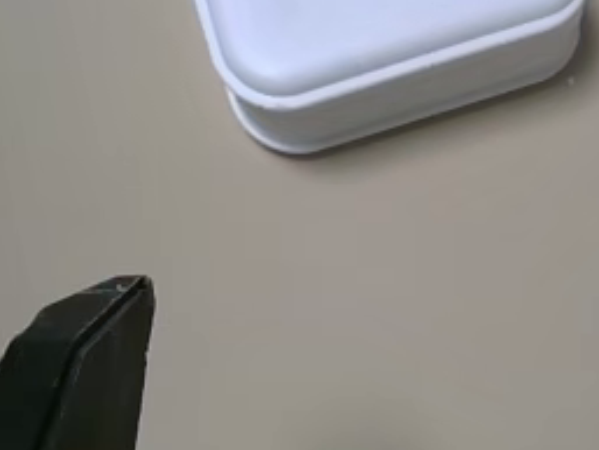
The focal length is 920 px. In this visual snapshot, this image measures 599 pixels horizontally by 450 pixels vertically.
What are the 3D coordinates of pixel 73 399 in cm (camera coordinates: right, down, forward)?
(-2.3, 1.8, 9.3)

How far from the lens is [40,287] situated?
212 mm

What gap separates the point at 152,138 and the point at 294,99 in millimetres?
40

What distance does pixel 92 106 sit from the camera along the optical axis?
22.9 cm

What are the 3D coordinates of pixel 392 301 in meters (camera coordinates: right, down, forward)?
(0.020, 0.017, 0.200)

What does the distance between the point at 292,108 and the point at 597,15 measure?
0.079 metres

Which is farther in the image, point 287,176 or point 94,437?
point 287,176

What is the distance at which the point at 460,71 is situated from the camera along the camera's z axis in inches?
8.17

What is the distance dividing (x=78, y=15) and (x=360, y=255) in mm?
99

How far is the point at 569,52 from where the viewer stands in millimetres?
214

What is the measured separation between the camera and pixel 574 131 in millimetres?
209

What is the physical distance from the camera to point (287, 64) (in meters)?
0.200

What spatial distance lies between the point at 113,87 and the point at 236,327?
0.071 meters

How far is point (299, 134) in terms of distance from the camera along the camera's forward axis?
0.212 m

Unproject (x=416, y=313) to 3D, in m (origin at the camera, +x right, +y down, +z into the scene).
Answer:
(0.025, 0.019, 0.198)

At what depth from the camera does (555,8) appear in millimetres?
202

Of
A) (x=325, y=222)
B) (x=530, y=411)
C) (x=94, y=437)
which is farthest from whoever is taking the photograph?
(x=325, y=222)

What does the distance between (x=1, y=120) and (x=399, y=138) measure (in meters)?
0.098

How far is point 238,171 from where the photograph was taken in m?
0.217

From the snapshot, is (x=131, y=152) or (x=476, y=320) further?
(x=131, y=152)

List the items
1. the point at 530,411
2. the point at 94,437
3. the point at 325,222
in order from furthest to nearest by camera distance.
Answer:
the point at 325,222 → the point at 530,411 → the point at 94,437

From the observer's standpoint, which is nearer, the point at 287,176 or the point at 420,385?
the point at 420,385
